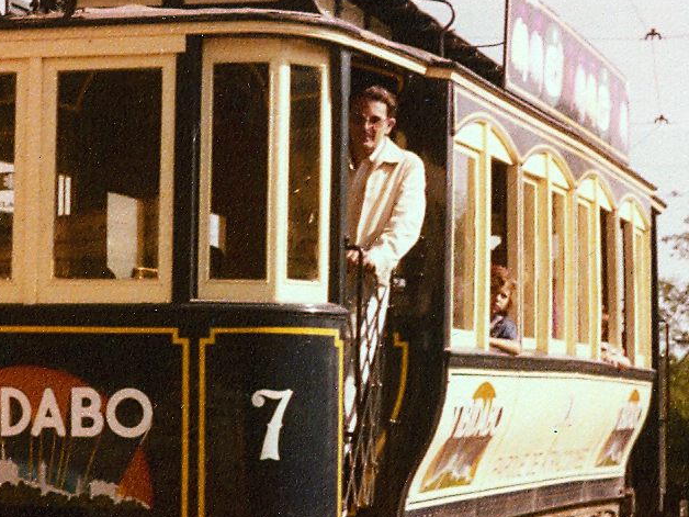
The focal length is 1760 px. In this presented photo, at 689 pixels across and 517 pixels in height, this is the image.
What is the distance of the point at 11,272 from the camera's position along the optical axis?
24.0 feet

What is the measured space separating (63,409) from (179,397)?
480mm

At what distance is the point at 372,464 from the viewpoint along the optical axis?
7.87 metres

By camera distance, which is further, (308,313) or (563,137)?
(563,137)

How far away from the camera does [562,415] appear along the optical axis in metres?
10.7

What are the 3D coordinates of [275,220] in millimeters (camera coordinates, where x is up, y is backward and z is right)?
(158, -7235, -282)

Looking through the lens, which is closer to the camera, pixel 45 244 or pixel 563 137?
pixel 45 244

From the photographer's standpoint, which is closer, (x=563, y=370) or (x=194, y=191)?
(x=194, y=191)

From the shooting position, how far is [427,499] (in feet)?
27.1

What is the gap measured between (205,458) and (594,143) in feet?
16.6

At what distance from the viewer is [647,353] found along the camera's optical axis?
45.8 ft

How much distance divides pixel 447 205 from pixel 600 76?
409cm

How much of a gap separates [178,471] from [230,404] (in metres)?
0.34

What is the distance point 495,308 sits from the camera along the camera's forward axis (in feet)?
30.8

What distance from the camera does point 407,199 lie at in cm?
779

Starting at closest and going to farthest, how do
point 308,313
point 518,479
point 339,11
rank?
point 308,313 → point 339,11 → point 518,479

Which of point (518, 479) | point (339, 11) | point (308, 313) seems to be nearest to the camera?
point (308, 313)

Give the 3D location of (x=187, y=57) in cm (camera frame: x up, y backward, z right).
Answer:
(82, -723, -65)

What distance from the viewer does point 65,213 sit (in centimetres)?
736

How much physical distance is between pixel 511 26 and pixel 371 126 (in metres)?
1.81

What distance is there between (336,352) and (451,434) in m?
1.26

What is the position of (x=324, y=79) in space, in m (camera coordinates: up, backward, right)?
(0.75, -7.34, -0.08)

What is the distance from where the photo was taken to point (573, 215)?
10585 mm
